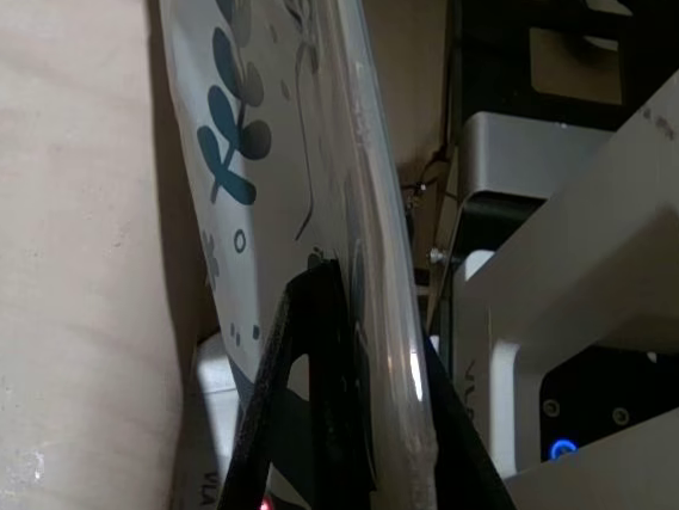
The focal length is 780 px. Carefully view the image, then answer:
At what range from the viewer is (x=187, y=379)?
26.5 centimetres

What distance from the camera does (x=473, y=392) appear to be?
37.0 centimetres

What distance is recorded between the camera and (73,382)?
24.2 cm

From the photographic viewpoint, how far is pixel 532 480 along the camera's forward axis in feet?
0.977

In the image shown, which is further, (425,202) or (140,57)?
(425,202)

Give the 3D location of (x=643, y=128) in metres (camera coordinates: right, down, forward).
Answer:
(0.096, -0.039, 0.258)

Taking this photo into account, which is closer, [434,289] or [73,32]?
[73,32]

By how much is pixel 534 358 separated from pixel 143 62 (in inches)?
8.20

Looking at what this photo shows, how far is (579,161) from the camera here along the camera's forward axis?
447 mm

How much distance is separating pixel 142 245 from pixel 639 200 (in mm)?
164

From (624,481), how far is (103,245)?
0.184 metres

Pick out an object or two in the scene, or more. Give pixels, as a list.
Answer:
- bag [260, 80]

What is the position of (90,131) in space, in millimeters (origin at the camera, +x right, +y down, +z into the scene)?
(-91, -45, 280)

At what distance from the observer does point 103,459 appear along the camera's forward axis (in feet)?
0.777

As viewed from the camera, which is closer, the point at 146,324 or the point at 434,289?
the point at 146,324

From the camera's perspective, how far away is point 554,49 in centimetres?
49.6

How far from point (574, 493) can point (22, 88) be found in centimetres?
24.2

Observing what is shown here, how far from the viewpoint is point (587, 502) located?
25.5 cm
